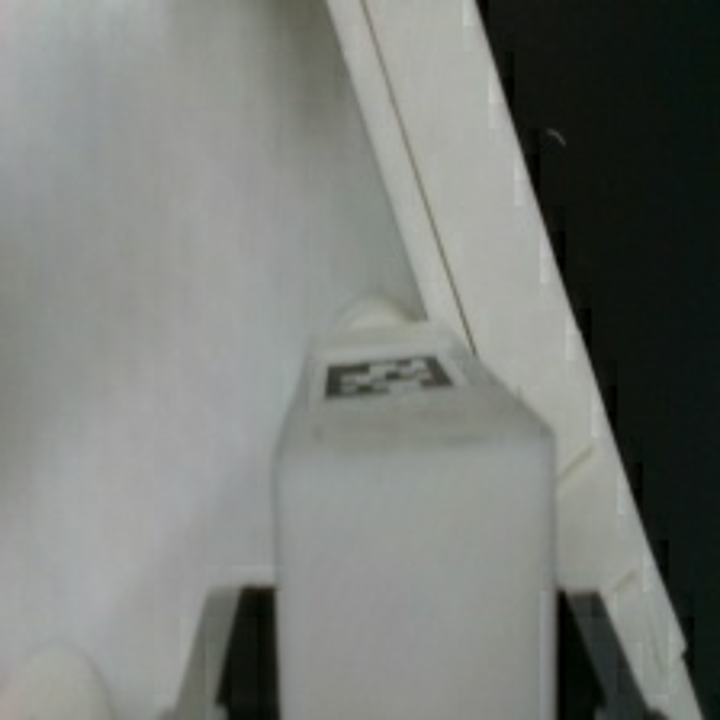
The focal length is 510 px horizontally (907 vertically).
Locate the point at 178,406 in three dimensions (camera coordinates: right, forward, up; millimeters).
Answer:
(-57, 156, -9)

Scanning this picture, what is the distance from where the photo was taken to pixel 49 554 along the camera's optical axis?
164 millimetres

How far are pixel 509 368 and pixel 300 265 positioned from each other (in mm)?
63

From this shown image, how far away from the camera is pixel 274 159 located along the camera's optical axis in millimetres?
146

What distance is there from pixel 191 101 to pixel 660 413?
144 mm

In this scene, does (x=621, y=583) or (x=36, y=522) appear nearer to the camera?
(x=621, y=583)

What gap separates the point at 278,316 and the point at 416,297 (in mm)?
41

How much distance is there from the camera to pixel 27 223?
15.3 cm

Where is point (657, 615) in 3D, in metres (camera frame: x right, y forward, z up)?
(0.069, 0.120, -0.035)

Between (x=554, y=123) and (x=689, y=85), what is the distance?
0.116 feet

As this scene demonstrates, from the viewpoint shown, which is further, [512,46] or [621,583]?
[512,46]

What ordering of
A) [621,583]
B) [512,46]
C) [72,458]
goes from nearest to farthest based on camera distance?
1. [621,583]
2. [512,46]
3. [72,458]

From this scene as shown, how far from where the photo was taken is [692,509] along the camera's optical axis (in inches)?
5.85

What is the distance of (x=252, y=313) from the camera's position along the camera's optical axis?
5.96 inches

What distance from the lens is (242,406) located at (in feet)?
0.507

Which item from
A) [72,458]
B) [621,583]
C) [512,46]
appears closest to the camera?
[621,583]

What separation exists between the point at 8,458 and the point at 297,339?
9.6 centimetres

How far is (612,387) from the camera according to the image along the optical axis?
147mm

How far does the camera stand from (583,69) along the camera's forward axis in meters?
0.138

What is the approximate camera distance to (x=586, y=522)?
0.118 meters

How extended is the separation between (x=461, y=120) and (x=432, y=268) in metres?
0.020

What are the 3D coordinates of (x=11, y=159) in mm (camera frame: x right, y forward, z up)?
(-106, 152, 33)

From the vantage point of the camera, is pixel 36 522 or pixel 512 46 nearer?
pixel 512 46
